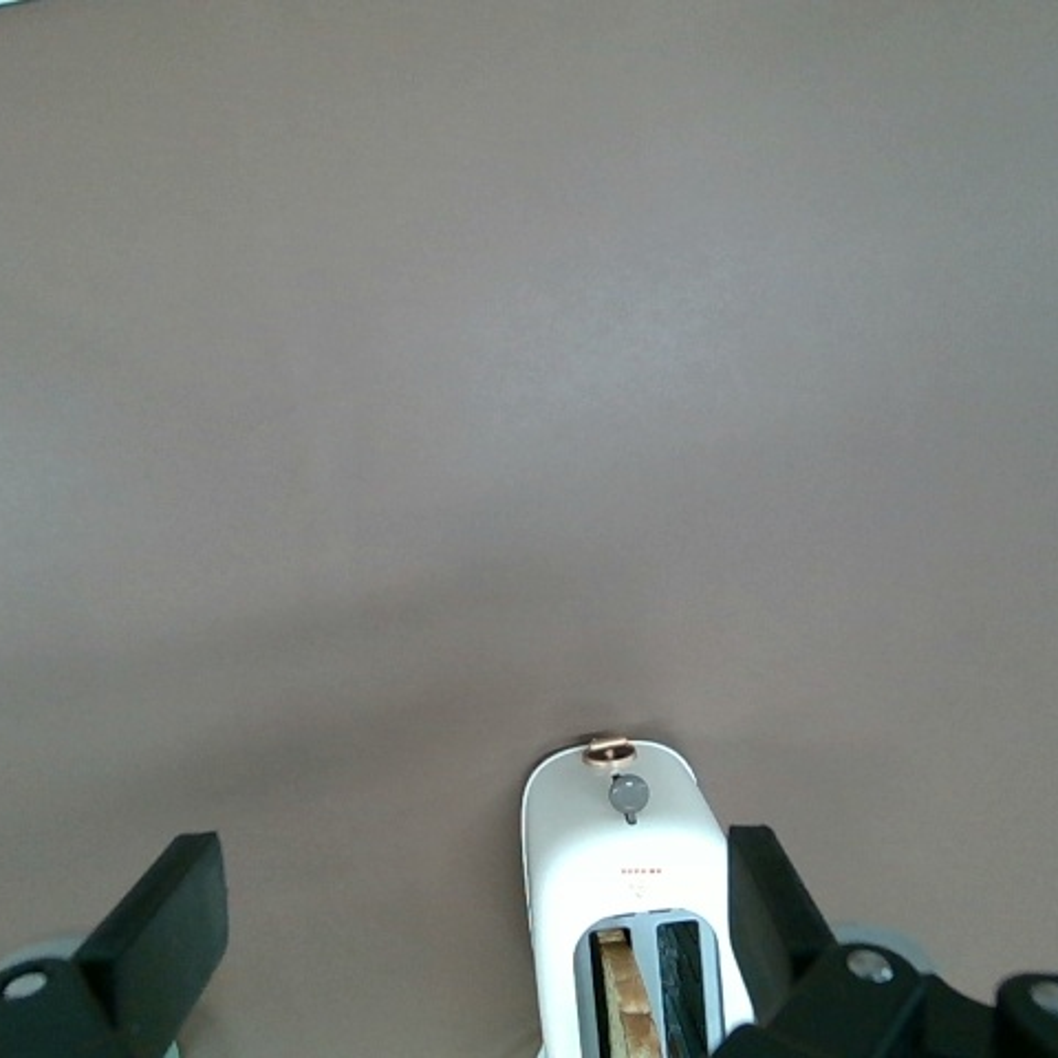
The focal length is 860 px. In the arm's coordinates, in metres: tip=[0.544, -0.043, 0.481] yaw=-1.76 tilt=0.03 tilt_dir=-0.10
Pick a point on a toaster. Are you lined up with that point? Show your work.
Toaster: pixel (627, 884)
Where the gripper would land: (516, 558)
Gap right in the image ≈ 0.067 m
Gap up in the image ≈ -0.183 m
Image right, in the arm's axes = (cos(yaw), sin(yaw)) = (cos(-1.76), sin(-1.76)) = (-0.188, -0.982)
Image up, in the arm's axes = (-sin(yaw), cos(yaw)) = (0.982, -0.188)
Move = gap right · image right + gap up · image up = 0.067 · (-0.188, -0.982) + (-0.183) · (0.982, -0.188) = (-0.192, -0.031) m
Target = tip + move = (0.544, -0.043) + (-0.192, -0.031) = (0.352, -0.074) m
Distance to move = √((-0.192)² + (-0.031)²) = 0.194 m
Lined up (within 0.02 m)? 0.194 ≥ 0.02, so no
